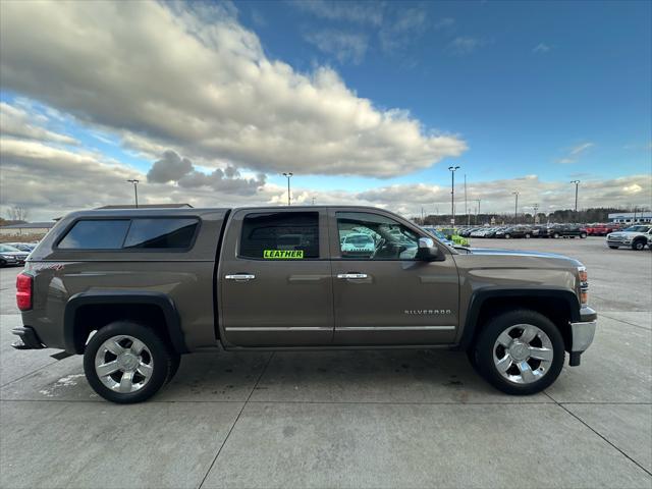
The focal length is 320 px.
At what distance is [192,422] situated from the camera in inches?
109

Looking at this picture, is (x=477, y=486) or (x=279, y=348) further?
(x=279, y=348)

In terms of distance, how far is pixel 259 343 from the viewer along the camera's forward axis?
10.4ft

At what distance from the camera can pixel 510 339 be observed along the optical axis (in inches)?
126

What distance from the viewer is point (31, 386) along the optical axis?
3482 millimetres

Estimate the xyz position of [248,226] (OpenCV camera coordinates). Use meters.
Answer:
(-0.78, -0.18, 3.25)

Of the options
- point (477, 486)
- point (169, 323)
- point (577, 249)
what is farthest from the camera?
point (577, 249)

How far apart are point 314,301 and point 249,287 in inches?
24.8

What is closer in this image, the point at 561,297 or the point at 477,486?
the point at 477,486

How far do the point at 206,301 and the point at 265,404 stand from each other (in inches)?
43.9

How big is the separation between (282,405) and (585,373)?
3304 millimetres

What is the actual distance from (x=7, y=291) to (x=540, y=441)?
12.4m

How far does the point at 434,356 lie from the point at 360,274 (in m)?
1.82

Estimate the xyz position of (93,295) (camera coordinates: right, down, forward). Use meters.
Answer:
(-2.16, 0.48, 3.02)

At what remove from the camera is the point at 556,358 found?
3117 mm

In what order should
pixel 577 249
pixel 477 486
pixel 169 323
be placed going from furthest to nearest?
1. pixel 577 249
2. pixel 169 323
3. pixel 477 486

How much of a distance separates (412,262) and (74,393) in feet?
12.0

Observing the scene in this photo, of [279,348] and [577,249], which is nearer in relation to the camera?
[279,348]

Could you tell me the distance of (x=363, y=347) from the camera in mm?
3205

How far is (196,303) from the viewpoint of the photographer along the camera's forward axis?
10.2 feet

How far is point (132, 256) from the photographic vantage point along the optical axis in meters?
3.12

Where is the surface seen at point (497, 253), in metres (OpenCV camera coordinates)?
(1.76, 0.09, 3.34)

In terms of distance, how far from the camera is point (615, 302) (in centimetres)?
682
